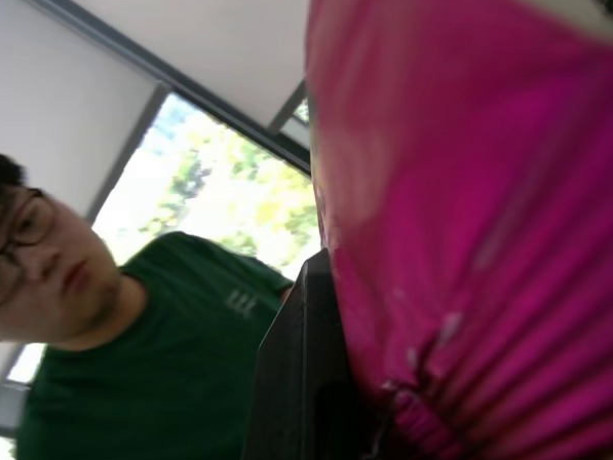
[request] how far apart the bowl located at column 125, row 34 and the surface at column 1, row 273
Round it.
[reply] I don't see a bowl.
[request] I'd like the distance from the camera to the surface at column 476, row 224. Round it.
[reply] 7 cm.
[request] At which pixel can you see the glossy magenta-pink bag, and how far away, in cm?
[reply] column 493, row 237, 7 cm
